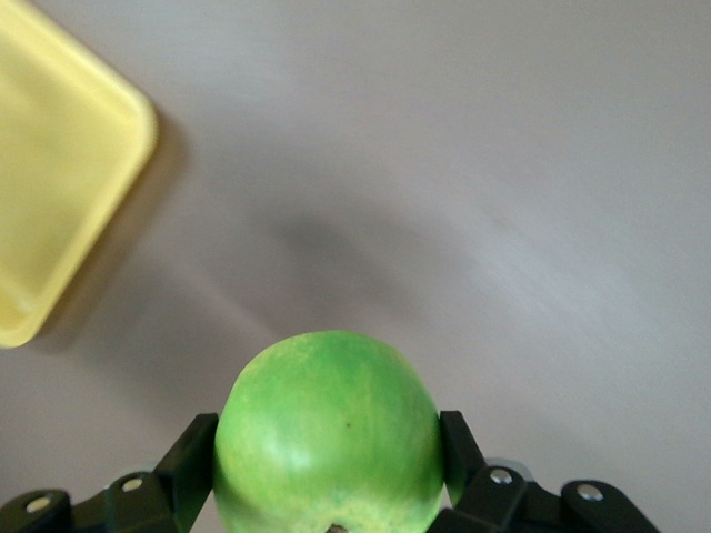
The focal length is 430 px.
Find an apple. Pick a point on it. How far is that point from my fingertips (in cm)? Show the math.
Where the fingertips would meet: at (329, 424), depth: about 16.4 cm
Apple: at (329, 444), depth: about 12.0 cm
Ahead = object depth - fingertip depth = 12.0 - 16.4 = -4.4 cm
Right of the fingertips: about 0.3 cm
Down from the fingertips: about -1.0 cm
Straight-line distance = sqrt(ahead^2 + right^2 + down^2) = sqrt((-4.4)^2 + 0.3^2 + (-1.0)^2) = 4.5 cm
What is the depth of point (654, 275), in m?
0.309
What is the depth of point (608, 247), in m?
0.313
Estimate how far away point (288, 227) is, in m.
0.357
